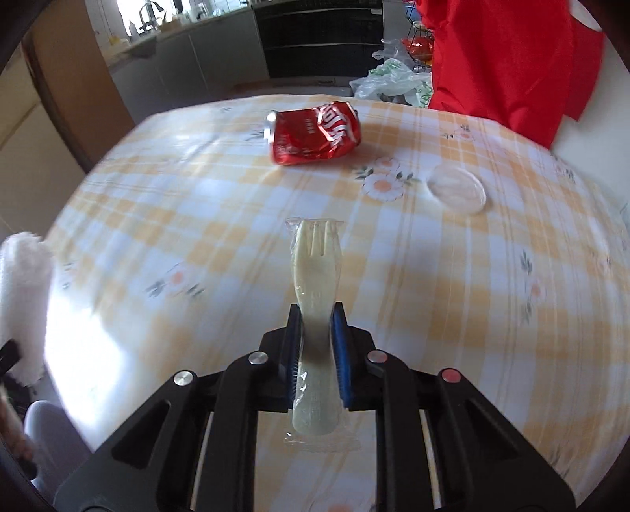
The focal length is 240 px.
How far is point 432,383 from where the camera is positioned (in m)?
0.068

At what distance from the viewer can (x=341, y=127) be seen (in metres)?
0.214

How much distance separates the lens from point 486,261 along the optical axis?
0.549ft

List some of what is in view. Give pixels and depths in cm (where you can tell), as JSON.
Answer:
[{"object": "clear round plastic lid", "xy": [457, 189]}, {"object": "clear wrapper", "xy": [315, 276]}, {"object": "crushed red soda can", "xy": [315, 136], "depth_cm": 23.1}]

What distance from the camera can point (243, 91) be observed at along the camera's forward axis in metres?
1.653

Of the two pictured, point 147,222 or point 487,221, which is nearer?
point 487,221

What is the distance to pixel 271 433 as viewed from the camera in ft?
0.405

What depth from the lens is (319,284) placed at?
12.6cm

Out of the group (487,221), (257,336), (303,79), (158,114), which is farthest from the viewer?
(303,79)

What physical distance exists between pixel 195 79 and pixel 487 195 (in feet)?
6.107

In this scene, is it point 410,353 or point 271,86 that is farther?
point 271,86

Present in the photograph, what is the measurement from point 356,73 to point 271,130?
5.548 feet

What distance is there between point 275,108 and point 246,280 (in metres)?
0.309

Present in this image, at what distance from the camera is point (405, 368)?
0.234 ft

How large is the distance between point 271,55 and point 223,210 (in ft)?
6.216

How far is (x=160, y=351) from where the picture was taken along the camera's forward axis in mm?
158

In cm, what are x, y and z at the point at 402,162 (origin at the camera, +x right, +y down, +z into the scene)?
(9.4, -9.8, 23.9)

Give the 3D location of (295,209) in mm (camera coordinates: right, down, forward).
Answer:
(-19, -39, 218)
